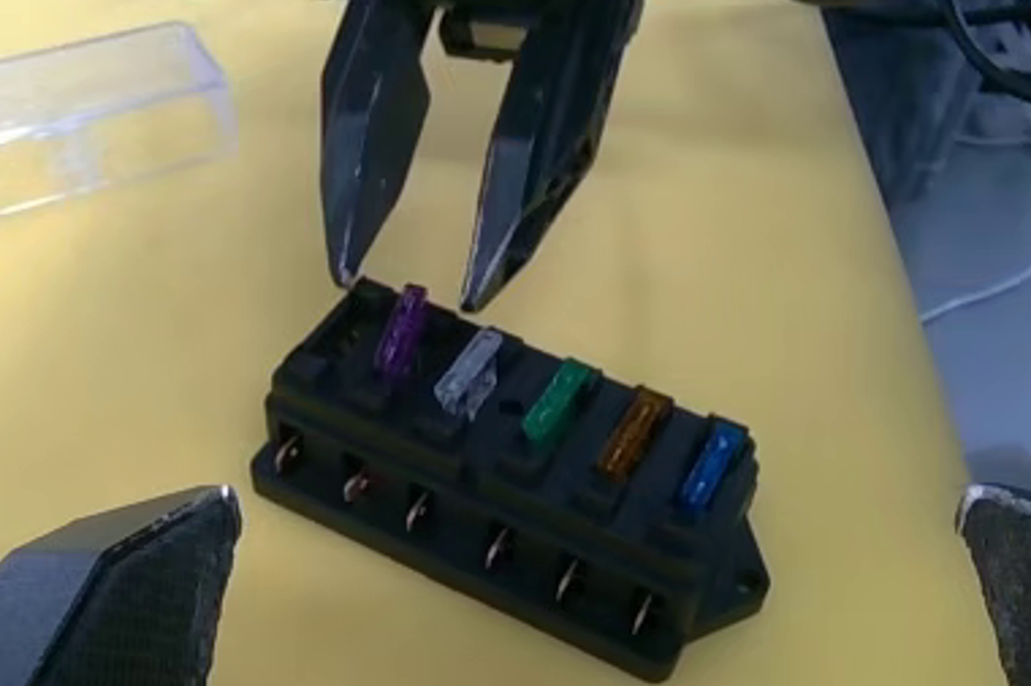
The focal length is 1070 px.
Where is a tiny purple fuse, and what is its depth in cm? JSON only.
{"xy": [400, 343], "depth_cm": 20.7}
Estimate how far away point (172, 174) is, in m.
0.278
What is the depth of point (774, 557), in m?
0.225
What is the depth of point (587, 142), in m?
0.210
